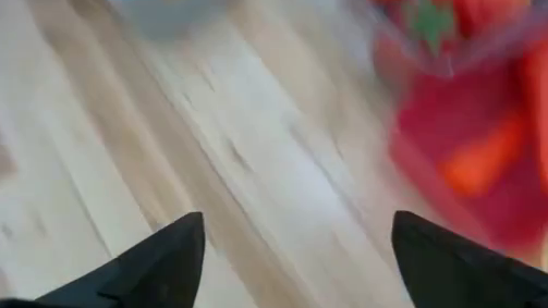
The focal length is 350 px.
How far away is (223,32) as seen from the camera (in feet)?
1.211

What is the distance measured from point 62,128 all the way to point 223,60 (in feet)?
0.585

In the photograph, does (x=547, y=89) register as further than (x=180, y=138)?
No

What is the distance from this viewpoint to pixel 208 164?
0.329 metres

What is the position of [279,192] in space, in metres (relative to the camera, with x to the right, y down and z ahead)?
(0.005, 0.034, 0.316)

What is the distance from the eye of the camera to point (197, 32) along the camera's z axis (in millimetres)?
372

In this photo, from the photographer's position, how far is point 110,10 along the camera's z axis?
391mm

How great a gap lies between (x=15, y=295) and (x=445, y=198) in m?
0.378

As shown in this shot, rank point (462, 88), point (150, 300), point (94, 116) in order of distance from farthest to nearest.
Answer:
point (94, 116) → point (462, 88) → point (150, 300)

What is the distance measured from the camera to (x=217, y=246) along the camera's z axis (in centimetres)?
30.6

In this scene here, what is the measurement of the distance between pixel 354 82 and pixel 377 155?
0.244 ft

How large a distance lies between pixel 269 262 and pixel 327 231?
0.184 feet

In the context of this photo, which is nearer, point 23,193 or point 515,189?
point 515,189

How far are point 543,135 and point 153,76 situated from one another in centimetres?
34.1

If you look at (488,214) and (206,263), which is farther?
(206,263)

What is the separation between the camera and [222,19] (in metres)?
0.374

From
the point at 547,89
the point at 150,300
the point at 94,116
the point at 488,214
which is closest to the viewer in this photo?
the point at 150,300

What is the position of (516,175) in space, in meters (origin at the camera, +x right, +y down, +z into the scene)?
(0.194, 0.018, 0.285)

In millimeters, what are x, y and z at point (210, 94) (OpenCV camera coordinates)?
(-62, -59, 350)

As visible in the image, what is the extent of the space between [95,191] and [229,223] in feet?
0.444

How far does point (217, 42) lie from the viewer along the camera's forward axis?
36.6cm

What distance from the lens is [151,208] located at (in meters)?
0.321

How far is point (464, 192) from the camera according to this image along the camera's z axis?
0.269 meters
